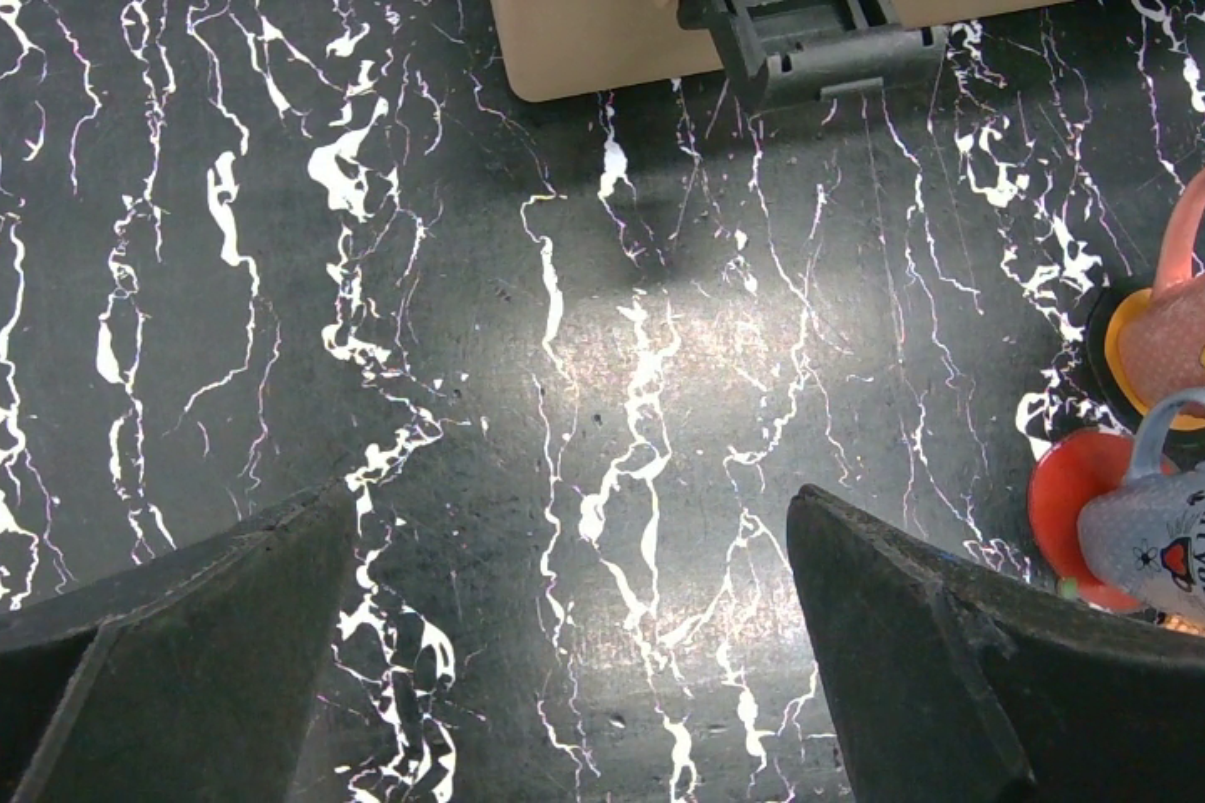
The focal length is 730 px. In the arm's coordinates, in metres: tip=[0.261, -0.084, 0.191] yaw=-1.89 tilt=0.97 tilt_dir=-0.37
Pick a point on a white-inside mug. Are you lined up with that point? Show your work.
White-inside mug: pixel (1192, 536)
Where the gripper would land if it went straight down: (543, 485)
Offset right in the image ≈ 0.236 m
Offset up in the image ≈ -0.018 m
Image right, in the arm's axes = (cos(yaw), sin(yaw)) = (cos(-1.89), sin(-1.89)) = (-0.314, -0.949)
Image up, in the arm's axes = (-sin(yaw), cos(yaw)) = (0.949, -0.314)
Move = offset right · image right + offset up · image up = 0.236 · (-0.314, -0.949) + (-0.018) · (0.949, -0.314) = (-0.091, -0.218) m
Target = tip + move = (0.261, -0.084) + (-0.091, -0.218) = (0.170, -0.302) m
Distance to move = √((-0.091)² + (-0.218)²) = 0.236 m
Lined up (within 0.02 m)? 0.236 ≥ 0.02, so no
